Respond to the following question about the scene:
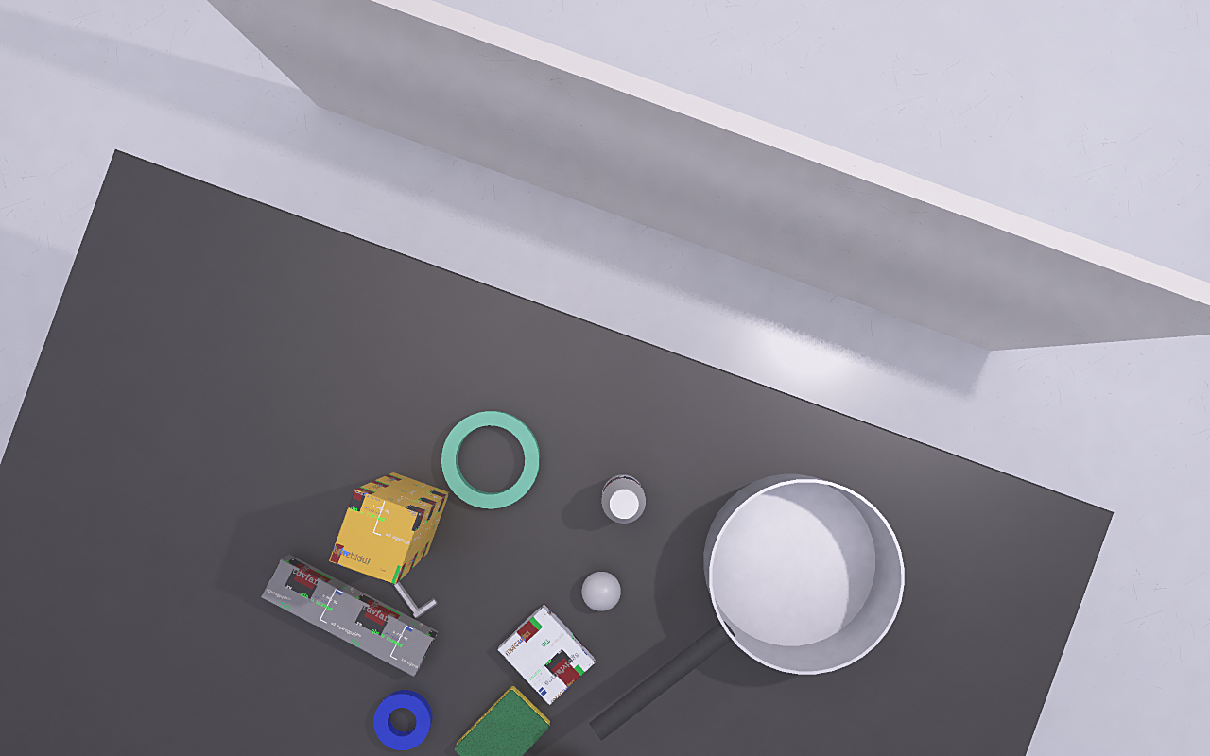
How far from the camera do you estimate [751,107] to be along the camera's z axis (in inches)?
85.42

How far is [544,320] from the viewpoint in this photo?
1.43 m

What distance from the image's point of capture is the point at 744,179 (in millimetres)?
1457

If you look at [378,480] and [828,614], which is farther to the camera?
[828,614]

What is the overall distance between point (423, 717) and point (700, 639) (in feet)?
1.08

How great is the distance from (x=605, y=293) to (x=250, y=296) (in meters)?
0.84

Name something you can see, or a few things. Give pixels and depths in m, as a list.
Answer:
- box (350, 614): 1.393 m

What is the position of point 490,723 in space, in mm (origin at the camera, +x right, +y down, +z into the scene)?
(-126, 378, 1408)

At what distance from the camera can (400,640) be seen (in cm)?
139.3

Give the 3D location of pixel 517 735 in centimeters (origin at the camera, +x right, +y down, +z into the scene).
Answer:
(-9.6, 39.1, 140.8)

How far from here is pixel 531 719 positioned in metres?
1.41

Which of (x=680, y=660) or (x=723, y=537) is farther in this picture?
(x=723, y=537)

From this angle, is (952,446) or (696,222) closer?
(696,222)

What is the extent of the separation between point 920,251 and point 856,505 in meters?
0.32

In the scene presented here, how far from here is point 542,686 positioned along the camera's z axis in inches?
55.28

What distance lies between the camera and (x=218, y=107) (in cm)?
217.0

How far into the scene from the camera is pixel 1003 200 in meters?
2.17

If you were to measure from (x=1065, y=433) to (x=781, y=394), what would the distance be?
94.1cm
